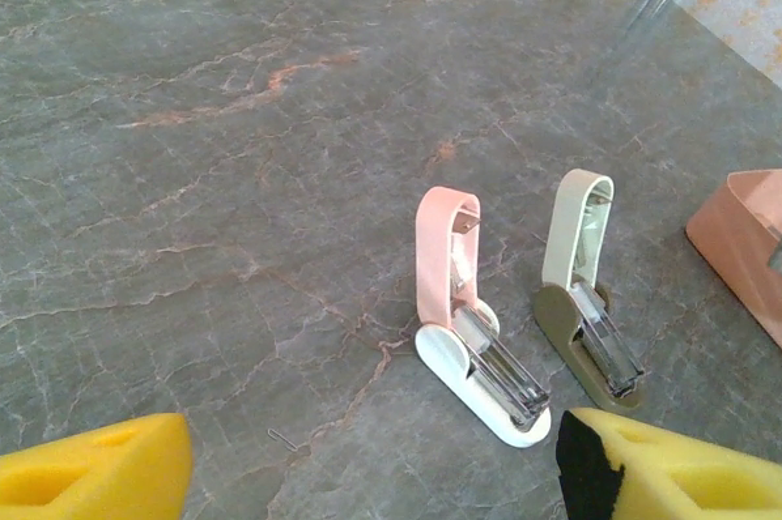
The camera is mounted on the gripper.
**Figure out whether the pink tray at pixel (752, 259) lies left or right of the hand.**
Right.

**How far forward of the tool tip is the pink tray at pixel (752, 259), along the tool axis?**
8.3 in.

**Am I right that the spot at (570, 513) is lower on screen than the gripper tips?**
Yes.

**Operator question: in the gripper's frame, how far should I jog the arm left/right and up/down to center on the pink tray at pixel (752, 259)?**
9.1 in right / 2.8 in down.

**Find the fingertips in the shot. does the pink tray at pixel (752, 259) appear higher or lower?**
Higher.

